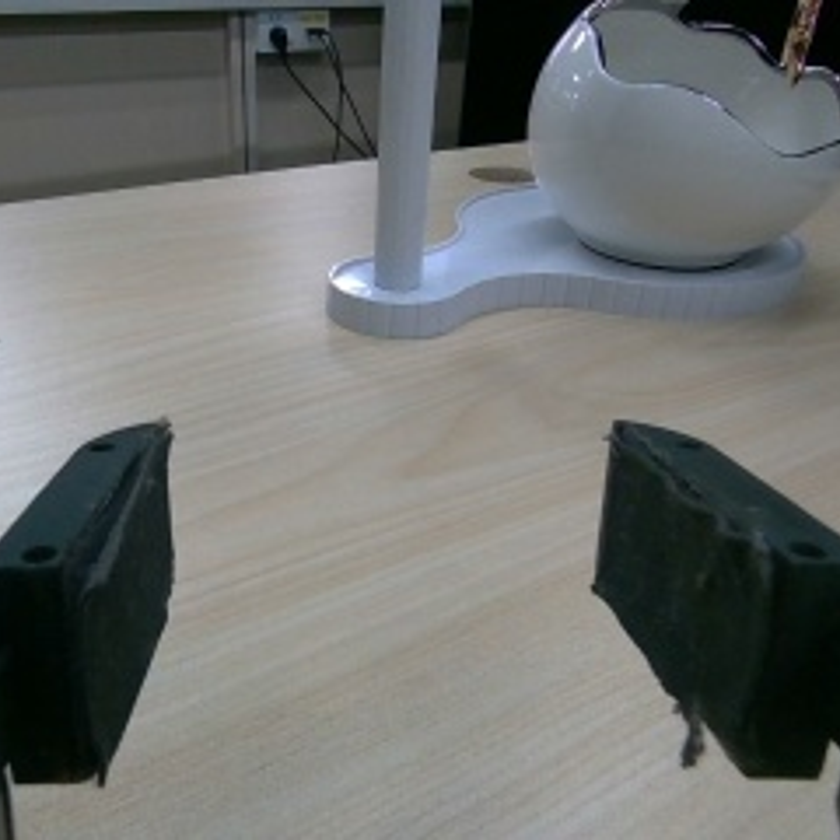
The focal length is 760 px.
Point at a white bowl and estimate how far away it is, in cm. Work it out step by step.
Pixel: (691, 152)
Edge pixels: (541, 82), (817, 209)
Size in the image = √((817 - 541)² + (209 - 82)²) = 304 px
Actual size ≈ 12.4 cm
Distance from the camera = focal length × actual size / size in the image = 760 × 12.4 / 304 = 31.0 cm
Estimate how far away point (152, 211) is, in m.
0.440
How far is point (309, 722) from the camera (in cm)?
15.0
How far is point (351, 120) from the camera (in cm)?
164.7
